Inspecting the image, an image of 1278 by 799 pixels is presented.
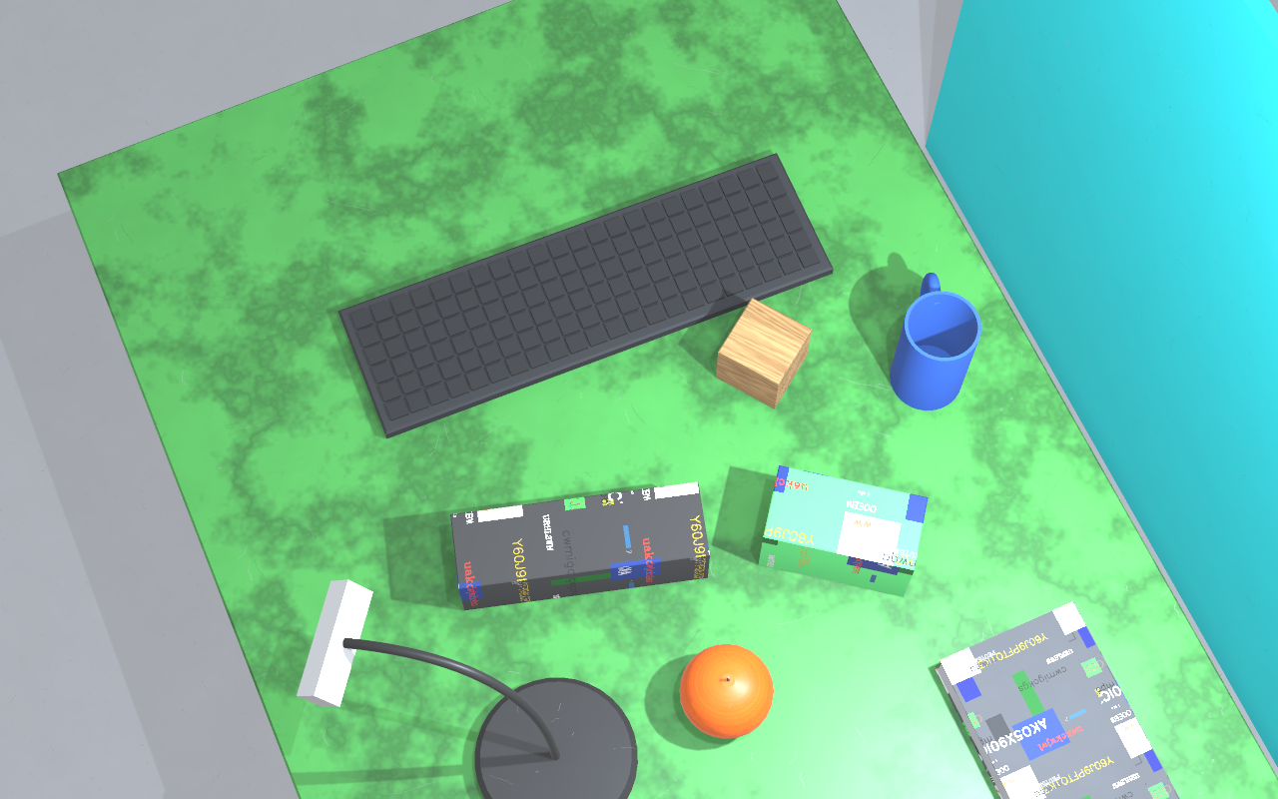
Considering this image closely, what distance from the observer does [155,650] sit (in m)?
2.521

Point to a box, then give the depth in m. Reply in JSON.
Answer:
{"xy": [580, 545], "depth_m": 1.744}

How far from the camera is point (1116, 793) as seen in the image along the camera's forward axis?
1.701m

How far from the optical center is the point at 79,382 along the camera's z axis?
265.4cm

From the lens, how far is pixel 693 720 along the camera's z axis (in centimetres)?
171.1

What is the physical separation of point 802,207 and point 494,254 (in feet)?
0.944

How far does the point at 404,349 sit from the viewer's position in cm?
186.5

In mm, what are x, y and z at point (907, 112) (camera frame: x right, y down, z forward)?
(362, -387, 2802)

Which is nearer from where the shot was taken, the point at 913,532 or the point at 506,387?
the point at 913,532

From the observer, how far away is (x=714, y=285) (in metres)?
1.888

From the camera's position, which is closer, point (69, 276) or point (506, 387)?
point (506, 387)

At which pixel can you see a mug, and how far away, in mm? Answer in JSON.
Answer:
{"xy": [936, 336], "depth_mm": 1859}

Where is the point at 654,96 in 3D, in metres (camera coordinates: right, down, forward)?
(0.015, -0.289, 1.982)

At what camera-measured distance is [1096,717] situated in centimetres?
172.4

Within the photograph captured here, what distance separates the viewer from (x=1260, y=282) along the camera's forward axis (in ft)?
6.629

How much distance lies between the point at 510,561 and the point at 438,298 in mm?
280

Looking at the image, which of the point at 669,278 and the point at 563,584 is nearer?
the point at 563,584

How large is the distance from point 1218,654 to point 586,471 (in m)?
1.028

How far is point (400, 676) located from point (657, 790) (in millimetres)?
239
